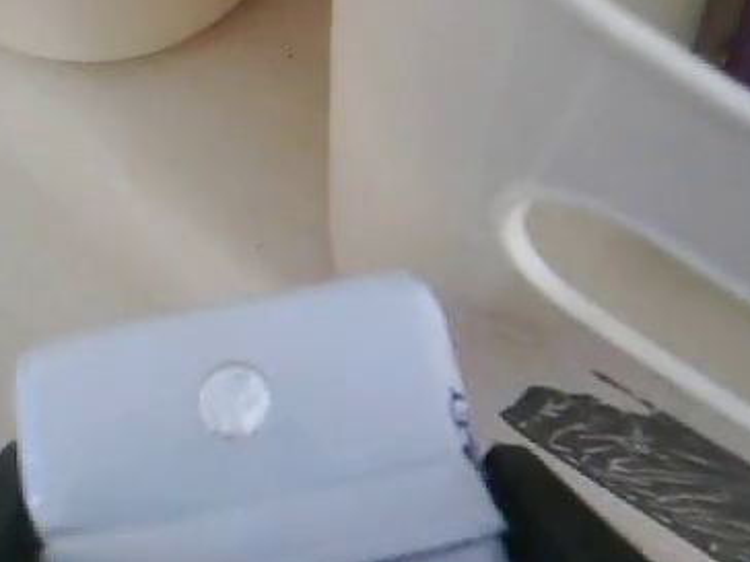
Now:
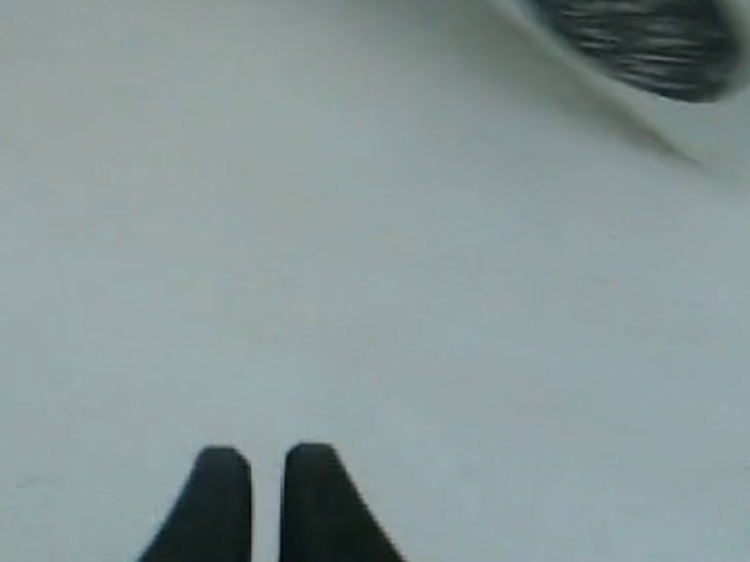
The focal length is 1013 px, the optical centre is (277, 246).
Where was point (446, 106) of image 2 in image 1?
out of view
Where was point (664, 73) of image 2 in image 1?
out of view
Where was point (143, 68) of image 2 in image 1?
out of view
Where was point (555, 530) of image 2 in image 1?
out of view
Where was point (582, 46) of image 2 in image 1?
out of view
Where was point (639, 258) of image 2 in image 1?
out of view
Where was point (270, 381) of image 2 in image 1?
out of view
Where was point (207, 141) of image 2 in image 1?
out of view
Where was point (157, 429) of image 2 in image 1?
out of view
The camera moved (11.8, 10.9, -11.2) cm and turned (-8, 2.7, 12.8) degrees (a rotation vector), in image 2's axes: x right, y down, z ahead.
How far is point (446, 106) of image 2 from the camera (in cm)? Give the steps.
Same point in image 1: out of view, so can't triangulate
Estimated depth ≈ 30.5 cm
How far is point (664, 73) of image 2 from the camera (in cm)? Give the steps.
Same point in image 1: out of view, so can't triangulate
Estimated depth ≈ 27.1 cm
